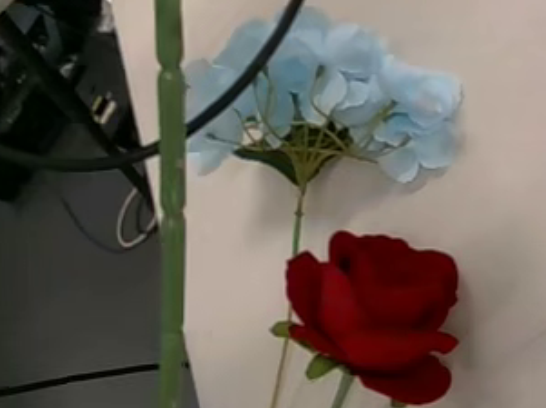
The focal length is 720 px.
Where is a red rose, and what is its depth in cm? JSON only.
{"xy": [387, 314], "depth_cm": 32.9}
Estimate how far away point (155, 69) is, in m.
0.716
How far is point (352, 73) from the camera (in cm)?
40.6
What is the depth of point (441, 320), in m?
0.338
